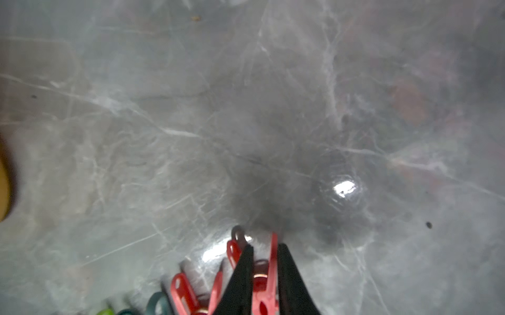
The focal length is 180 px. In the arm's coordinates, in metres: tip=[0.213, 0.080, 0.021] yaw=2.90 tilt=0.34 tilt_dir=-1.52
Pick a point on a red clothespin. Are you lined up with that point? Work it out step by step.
Red clothespin: at (268, 278)
Spot straight below the gripper: (261, 254)
Gap right in the image ≈ 0.004 m
Gap up in the image ≈ -0.020 m
Image right, in the arm's axes = (cos(yaw), sin(yaw)) = (cos(2.90), sin(2.90)) = (-0.971, 0.239)
Image up, in the arm's axes = (-sin(yaw), cos(yaw)) = (-0.239, -0.971)
Move = gap right * image right + gap up * image up = 0.004 * (-0.971, 0.239) + (-0.020) * (-0.239, -0.971) = (0.001, 0.020) m
Goal = tip + move = (0.213, 0.080) + (0.001, 0.020) = (0.214, 0.100) m
Distance to move = sqrt(0.001^2 + 0.020^2) = 0.02002 m
Lined up (within 0.02 m)? 0.02002 >= 0.02, so no
